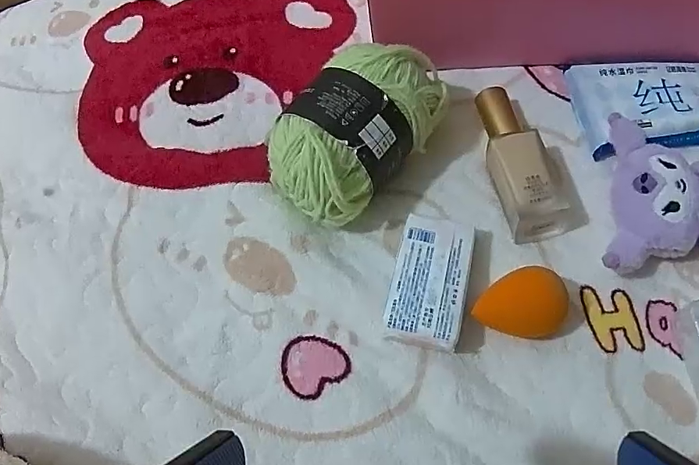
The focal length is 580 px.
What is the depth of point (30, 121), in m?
0.388
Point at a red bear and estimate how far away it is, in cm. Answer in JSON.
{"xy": [187, 89], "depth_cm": 39.8}
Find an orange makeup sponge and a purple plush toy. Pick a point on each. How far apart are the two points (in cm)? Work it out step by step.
Orange makeup sponge: at (526, 303), depth ≈ 31.1 cm
Purple plush toy: at (668, 205), depth ≈ 32.6 cm
Gap across the image ≈ 10.9 cm
Depth gap = 32.6 - 31.1 = 1.5 cm
Straight-line distance = √(gap across the image² + depth gap²) = √(10.9² + 1.5²) = 11.0 cm
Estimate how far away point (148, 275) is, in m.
0.341
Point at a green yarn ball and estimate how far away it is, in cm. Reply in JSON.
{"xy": [322, 177], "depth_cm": 31.4}
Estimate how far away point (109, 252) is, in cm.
34.7
